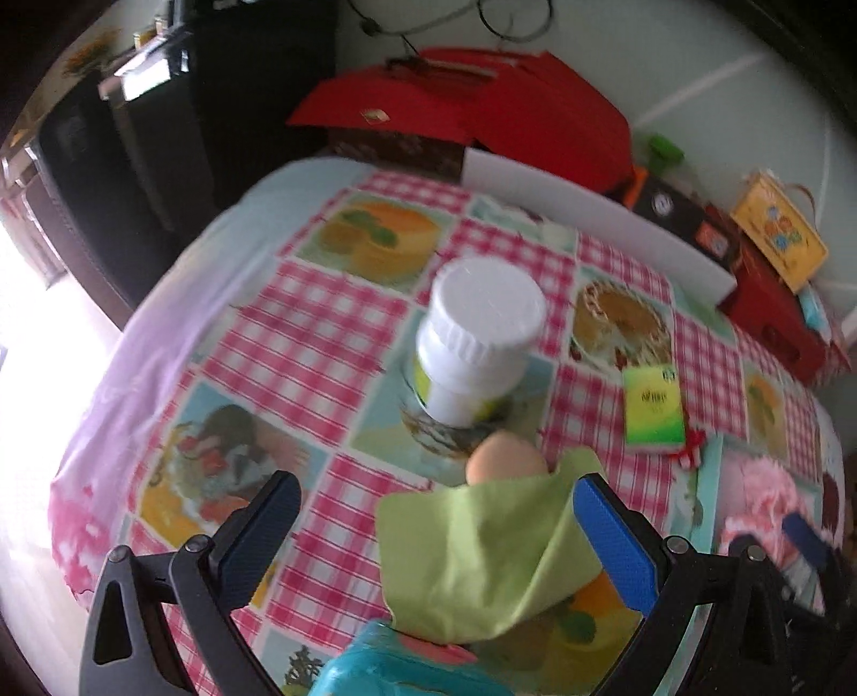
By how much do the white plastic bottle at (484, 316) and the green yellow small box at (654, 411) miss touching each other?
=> 10.4cm
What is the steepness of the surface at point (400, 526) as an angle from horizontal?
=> 3 degrees
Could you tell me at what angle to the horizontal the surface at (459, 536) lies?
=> 52 degrees
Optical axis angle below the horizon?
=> 60 degrees
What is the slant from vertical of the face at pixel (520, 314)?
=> 88 degrees
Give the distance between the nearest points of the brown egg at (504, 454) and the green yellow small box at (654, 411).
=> 6.6cm
